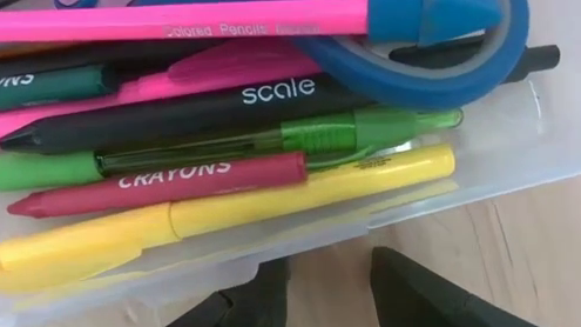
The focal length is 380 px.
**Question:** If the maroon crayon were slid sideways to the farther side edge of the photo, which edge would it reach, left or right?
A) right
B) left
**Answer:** A

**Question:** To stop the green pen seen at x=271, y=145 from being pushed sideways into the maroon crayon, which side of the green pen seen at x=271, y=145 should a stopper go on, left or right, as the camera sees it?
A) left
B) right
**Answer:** A

